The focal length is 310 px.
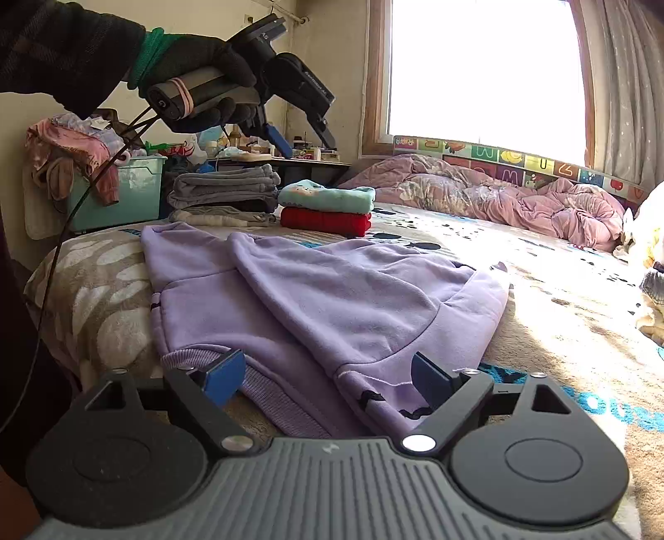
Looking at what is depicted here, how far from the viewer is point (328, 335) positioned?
22.8cm

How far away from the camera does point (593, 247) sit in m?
0.984

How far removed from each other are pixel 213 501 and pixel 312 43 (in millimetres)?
2843

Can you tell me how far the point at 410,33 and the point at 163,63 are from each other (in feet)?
7.563

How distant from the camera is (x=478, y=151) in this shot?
1.592m

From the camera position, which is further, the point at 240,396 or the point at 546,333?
the point at 546,333

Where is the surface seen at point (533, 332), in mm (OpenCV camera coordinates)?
(219, 56, 275)

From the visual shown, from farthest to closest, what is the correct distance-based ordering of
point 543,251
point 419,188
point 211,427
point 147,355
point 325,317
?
point 419,188
point 543,251
point 325,317
point 147,355
point 211,427

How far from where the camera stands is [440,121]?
176.0 cm

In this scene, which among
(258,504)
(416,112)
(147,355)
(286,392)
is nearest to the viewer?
(258,504)

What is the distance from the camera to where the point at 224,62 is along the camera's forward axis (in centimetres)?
22.4

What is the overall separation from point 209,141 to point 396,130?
125.6 centimetres

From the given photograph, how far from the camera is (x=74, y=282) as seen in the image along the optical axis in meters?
0.323

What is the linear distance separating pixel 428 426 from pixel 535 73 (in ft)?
7.175

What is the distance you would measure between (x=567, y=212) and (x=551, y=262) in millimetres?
868

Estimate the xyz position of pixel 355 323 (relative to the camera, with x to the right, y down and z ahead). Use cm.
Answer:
(2.4, 3.7, 26.2)

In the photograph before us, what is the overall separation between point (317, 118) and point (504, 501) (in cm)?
34.5

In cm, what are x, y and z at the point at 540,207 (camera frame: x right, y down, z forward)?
(106.6, -36.8, 125.9)

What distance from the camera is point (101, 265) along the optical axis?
0.367 meters

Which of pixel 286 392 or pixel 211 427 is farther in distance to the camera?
pixel 286 392

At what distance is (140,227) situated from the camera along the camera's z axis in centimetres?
64.3

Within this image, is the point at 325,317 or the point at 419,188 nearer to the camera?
the point at 325,317

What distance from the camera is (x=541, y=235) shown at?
114.4cm
